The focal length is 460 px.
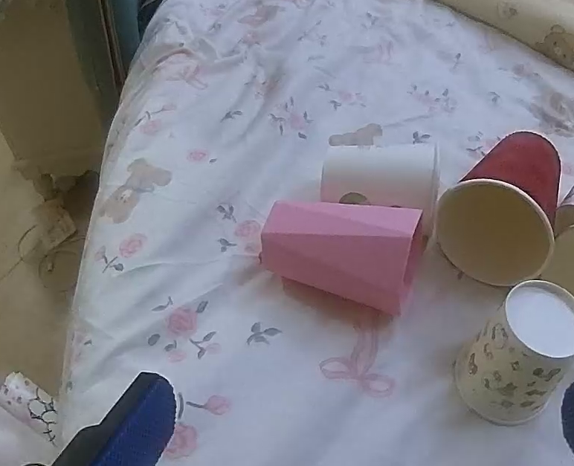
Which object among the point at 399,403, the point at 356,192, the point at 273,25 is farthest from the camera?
the point at 273,25

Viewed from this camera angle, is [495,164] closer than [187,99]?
Yes

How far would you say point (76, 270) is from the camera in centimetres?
90.6

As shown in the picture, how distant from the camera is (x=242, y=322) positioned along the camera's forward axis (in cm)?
28.8

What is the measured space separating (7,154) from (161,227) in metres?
1.16

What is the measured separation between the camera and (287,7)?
57.0 centimetres

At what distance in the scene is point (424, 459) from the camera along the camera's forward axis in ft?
0.76

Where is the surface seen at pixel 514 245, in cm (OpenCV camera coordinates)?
(15.3, 0.8, 28.2)

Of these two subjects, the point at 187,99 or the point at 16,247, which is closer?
the point at 187,99

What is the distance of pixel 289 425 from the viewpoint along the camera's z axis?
0.792ft

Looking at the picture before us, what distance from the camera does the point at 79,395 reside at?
9.59 inches

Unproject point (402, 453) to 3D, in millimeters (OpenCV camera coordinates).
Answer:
(62, 126, 233)

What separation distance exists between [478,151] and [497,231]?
0.492 ft

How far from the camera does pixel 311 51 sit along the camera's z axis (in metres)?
0.49

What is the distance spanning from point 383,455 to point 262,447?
68 mm

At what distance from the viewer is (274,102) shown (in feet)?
1.42

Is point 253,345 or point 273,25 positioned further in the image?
point 273,25

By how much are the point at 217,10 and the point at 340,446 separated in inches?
21.29

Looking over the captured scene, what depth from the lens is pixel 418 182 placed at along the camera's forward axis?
0.30 metres

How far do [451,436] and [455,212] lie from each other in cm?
15.0

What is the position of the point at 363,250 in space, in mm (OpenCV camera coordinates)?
(45, 10, 266)

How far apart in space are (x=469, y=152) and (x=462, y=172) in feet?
0.10

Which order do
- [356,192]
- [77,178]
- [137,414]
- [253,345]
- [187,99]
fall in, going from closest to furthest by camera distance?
[137,414] → [253,345] → [356,192] → [187,99] → [77,178]
